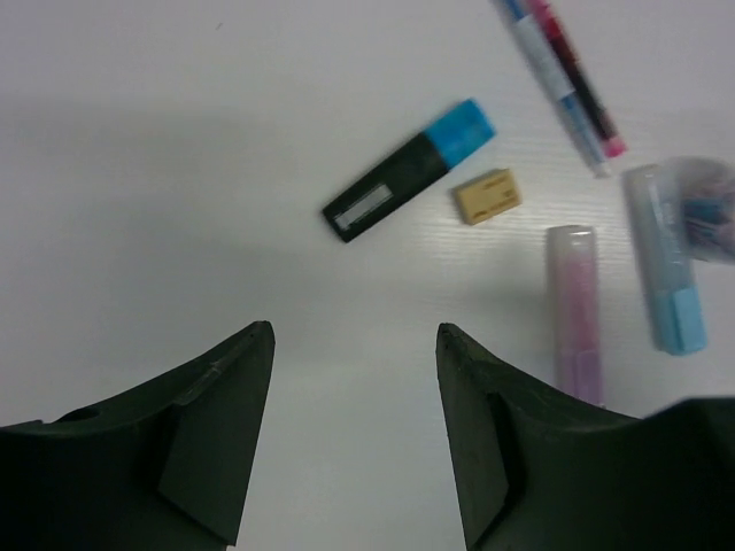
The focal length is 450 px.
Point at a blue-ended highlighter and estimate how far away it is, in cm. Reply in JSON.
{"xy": [408, 184], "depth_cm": 25.1}
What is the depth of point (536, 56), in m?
0.252
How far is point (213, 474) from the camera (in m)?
0.095
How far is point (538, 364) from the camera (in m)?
0.284
